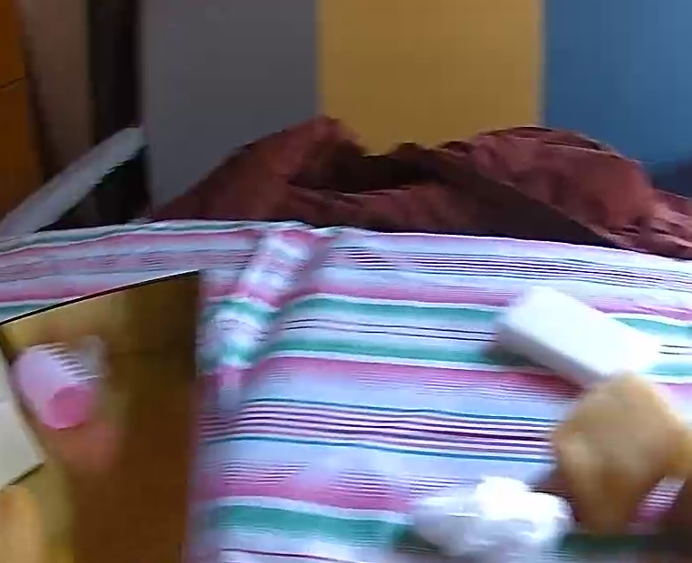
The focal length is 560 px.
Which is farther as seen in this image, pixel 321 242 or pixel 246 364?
pixel 321 242

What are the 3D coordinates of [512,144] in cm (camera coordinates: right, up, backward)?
(17.8, 15.8, -58.9)

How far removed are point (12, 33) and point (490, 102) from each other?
1.227 metres

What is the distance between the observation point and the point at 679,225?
52.0 centimetres

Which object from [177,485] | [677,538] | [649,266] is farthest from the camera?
[649,266]

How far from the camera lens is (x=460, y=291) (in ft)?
1.336

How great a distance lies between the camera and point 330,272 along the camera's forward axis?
44.1cm

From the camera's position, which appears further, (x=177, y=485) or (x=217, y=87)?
(x=217, y=87)

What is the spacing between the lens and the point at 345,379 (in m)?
0.334

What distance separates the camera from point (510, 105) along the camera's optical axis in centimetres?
89.4

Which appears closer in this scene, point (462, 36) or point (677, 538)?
point (677, 538)

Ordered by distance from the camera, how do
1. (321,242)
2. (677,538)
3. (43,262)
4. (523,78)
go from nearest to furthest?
(677,538), (321,242), (43,262), (523,78)

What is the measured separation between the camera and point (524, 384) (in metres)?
0.319

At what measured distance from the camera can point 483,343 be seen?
14.01 inches

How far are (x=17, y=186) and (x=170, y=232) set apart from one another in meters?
1.011

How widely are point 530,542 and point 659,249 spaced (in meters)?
0.372

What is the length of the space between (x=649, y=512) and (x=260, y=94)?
93.9 centimetres

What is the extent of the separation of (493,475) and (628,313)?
0.614ft

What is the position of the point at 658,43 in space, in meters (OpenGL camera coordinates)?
(0.512, 0.444, -0.795)

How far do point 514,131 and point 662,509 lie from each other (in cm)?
49.0

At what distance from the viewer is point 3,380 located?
0.974 feet

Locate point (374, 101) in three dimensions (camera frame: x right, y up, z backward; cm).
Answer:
(4.5, 32.0, -94.6)

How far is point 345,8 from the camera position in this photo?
2.966 feet
